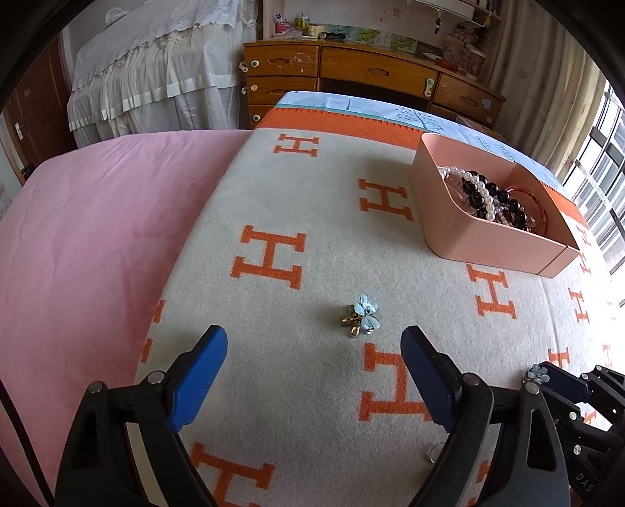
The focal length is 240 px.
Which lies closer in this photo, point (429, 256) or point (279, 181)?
point (429, 256)

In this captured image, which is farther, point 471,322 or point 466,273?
point 466,273

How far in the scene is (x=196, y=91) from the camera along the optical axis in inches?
31.84

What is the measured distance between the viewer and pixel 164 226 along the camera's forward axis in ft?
1.117

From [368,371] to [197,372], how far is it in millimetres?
88

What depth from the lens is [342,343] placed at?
0.425 feet

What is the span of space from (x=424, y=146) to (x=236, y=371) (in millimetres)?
221

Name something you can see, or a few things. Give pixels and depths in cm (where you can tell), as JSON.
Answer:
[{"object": "grey blanket", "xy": [313, 242], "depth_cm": 16.7}, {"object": "bed", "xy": [98, 218]}]

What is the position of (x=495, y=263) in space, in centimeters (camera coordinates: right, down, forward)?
(15.3, -0.1, 15.7)

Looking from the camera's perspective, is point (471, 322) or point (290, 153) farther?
point (290, 153)

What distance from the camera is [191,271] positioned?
15.1cm

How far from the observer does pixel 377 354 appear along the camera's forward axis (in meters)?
0.126

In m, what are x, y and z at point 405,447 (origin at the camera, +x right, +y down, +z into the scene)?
(0.052, 0.100, 0.096)

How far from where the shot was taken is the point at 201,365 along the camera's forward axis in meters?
0.085

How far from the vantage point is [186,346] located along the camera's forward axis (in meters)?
0.123

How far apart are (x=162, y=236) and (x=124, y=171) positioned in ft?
1.020

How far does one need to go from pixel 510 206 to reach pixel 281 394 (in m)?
0.266

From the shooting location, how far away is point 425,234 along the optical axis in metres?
0.172
